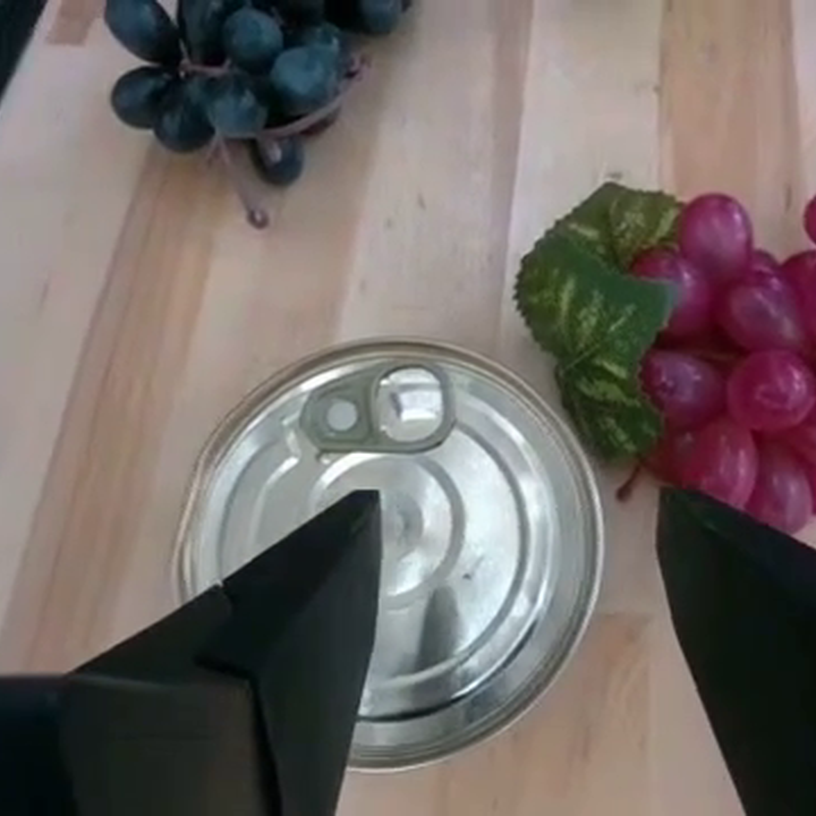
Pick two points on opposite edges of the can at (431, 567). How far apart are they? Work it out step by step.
Physical size ~ 8.6 cm
Opposite edges: (255, 393), (550, 684)
Size in the image = sqrt((550 - 255)**2 + (684 - 393)**2) = 414 px
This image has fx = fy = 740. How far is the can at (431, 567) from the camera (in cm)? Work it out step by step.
Depth = focal length * physical size / size in the image = 740 * 8.6 / 414 = 15.4 cm
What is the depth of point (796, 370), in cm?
14.9
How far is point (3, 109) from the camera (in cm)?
26.2
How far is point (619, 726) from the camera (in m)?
0.169
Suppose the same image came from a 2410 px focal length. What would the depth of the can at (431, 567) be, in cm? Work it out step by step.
Depth = focal length * physical size / size in the image = 2410 * 8.6 / 414 = 50.1 cm
